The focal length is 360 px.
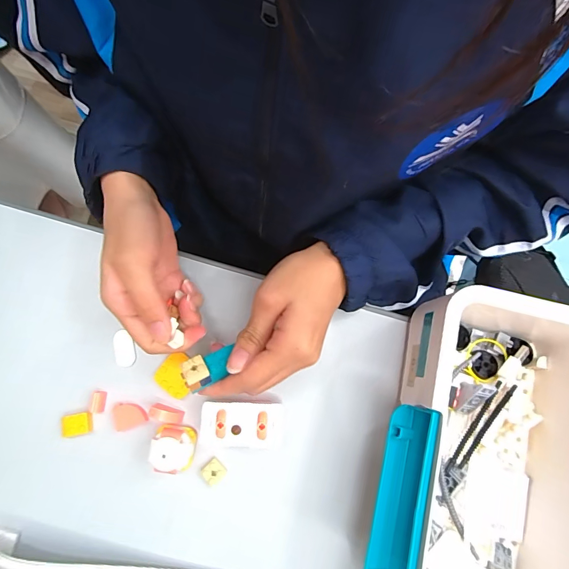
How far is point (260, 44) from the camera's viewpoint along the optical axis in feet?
0.621

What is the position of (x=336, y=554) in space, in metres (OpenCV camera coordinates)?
(0.040, 0.207, 0.287)

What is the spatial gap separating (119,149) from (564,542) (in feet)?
1.362

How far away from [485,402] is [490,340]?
0.162ft

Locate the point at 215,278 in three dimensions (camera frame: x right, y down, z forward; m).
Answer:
(-0.063, -0.006, 0.329)

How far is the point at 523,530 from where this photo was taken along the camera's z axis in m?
0.278

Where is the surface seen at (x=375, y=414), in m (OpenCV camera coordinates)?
(0.074, 0.107, 0.306)

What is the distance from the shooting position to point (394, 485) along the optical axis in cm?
25.0

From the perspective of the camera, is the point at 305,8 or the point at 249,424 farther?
the point at 249,424

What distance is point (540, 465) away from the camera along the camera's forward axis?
0.279 m

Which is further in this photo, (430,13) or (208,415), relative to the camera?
(208,415)

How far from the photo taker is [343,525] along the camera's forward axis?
29.1 centimetres

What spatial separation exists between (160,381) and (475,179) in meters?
0.318

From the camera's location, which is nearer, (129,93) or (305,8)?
(305,8)

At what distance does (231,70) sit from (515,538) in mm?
379

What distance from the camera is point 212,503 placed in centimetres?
29.6

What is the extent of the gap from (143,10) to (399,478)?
0.329 metres

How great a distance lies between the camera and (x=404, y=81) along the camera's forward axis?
184 millimetres

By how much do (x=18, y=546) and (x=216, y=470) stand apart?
0.526 ft

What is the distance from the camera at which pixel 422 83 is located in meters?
0.185

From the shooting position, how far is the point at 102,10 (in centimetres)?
25.0
